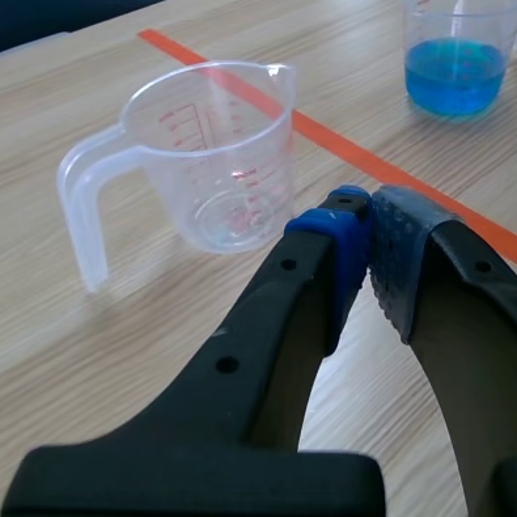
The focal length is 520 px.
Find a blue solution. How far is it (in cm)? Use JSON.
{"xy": [454, 76], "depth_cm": 37.7}
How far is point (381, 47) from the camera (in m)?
0.504
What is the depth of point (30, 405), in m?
0.245
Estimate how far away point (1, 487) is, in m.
0.217
